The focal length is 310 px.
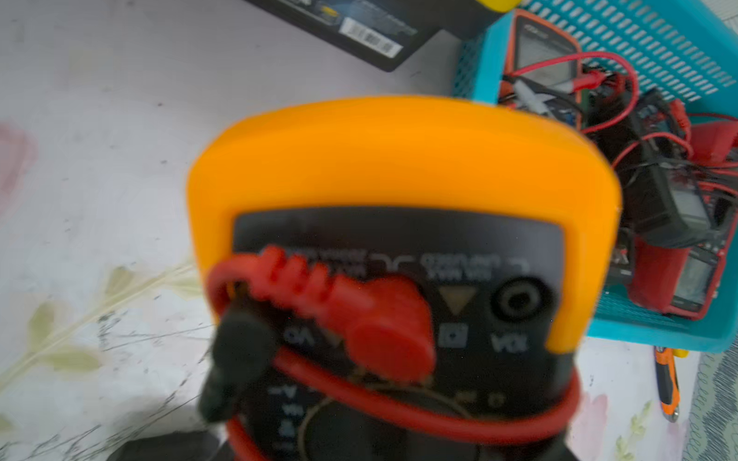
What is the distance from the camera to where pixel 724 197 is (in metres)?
0.26

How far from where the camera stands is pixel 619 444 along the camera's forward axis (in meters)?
0.39

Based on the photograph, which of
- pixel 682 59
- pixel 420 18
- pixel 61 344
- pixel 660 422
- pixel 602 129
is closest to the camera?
pixel 420 18

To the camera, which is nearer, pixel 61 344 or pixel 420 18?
pixel 420 18

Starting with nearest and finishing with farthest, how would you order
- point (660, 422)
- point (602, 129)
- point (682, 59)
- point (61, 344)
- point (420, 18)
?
point (420, 18) < point (61, 344) < point (602, 129) < point (682, 59) < point (660, 422)

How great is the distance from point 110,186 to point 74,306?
7.5 centimetres

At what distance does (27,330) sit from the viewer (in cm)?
20.4

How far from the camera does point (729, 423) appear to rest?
18.35 inches

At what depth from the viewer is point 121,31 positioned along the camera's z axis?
0.21m

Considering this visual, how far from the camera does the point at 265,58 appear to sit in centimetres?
23.9

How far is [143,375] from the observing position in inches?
8.78

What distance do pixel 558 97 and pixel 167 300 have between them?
300 millimetres

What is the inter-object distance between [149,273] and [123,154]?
0.07 meters

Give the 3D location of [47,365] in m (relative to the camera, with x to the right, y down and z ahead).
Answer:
(-0.200, 0.080, 0.207)

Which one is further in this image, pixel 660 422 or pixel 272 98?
pixel 660 422

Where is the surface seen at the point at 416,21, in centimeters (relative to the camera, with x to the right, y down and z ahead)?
(3.0, -11.8, 19.0)

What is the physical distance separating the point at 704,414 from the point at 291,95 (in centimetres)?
79.3

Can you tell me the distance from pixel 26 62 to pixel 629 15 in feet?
1.41

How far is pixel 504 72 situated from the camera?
0.677ft

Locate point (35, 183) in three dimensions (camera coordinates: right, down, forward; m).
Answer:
(-0.200, -0.026, 0.203)

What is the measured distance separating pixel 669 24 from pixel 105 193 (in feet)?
1.46

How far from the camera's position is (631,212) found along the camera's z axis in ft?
0.75
